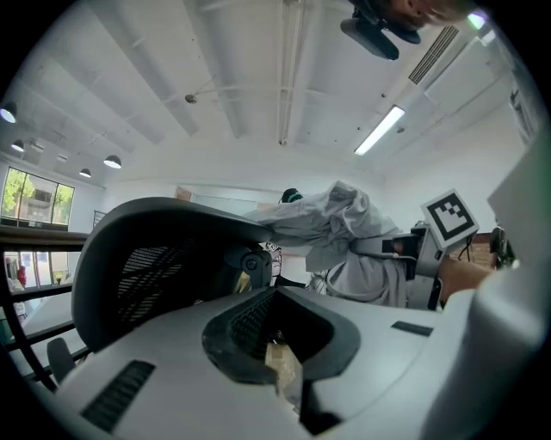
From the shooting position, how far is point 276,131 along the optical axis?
2.566 meters

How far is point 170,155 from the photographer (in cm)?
314.9

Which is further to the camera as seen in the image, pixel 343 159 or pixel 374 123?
pixel 343 159

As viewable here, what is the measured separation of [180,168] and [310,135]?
3626mm

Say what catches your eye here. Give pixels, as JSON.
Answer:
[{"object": "dark mesh chair", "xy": [146, 266]}]

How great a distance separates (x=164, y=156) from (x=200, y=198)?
196.9 centimetres

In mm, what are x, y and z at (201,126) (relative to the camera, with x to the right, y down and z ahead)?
(-2014, -2637, 2847)

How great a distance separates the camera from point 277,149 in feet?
10.029

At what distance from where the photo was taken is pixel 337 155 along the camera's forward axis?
118.37 inches

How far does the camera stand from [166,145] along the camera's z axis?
3144 millimetres

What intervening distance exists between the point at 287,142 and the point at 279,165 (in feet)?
2.013

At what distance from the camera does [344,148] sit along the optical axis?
9.111ft

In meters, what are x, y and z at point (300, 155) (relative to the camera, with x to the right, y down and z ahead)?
(0.649, -1.687, 3.035)

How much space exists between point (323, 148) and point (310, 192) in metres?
1.306

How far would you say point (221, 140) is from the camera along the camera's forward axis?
10.255 ft

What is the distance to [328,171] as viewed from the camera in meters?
3.006

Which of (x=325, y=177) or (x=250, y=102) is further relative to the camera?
(x=325, y=177)
